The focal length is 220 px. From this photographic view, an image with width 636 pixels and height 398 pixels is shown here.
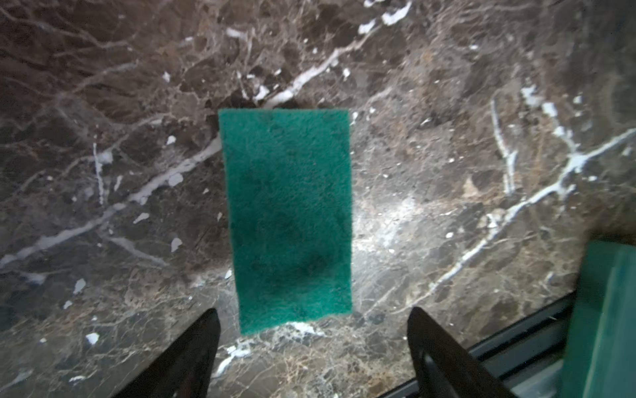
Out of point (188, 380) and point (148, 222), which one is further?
point (148, 222)

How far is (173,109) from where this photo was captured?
12.4 centimetres

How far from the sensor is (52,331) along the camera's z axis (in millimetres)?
126

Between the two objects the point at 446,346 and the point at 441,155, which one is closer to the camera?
the point at 446,346

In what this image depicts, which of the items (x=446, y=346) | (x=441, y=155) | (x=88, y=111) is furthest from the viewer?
(x=441, y=155)

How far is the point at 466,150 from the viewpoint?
0.536 feet

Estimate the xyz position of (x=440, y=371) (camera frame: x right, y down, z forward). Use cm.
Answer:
(4.2, 5.5, 7.4)

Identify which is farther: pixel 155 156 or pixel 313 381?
pixel 313 381

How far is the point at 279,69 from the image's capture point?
13.2 cm

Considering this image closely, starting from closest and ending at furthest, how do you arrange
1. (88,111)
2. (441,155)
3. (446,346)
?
(446,346) < (88,111) < (441,155)

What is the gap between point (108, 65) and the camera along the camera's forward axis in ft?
0.378

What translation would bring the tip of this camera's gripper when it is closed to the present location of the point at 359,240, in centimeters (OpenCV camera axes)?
(3.3, -1.9, 6.1)

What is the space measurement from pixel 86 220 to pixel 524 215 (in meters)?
0.303

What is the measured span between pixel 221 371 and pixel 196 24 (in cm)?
19.7

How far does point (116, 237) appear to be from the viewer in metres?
0.126

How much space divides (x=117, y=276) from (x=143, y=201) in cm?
4.3

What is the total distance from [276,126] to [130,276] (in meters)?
0.117

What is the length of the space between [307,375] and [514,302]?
0.605 feet

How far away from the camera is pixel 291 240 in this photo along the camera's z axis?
126mm

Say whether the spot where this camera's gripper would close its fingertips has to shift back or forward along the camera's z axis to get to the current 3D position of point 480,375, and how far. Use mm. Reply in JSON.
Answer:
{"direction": "back", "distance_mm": 35}

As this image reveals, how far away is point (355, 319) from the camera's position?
0.537ft

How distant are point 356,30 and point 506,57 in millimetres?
115

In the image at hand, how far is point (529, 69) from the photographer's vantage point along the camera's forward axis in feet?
0.542

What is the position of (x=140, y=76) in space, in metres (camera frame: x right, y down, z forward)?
(-0.091, -0.058, 0.119)

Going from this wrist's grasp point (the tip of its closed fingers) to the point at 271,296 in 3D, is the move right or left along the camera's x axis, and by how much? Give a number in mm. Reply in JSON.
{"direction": "left", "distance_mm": 23}

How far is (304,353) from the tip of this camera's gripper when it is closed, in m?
0.085

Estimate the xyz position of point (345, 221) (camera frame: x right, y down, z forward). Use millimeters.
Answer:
(20, 16, 132)
